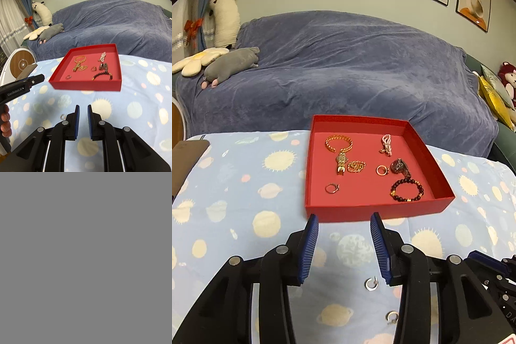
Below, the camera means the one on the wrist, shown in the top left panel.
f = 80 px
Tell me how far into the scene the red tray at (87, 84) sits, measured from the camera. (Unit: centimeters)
The depth is 23.4 cm.
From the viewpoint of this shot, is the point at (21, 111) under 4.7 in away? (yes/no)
No
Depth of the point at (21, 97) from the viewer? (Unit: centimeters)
32.9 cm or so.
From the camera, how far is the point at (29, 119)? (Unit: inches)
Roughly 9.2 in from the viewpoint.
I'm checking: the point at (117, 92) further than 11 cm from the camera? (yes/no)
Yes
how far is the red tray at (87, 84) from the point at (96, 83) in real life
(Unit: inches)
I'd say 1.2 in.
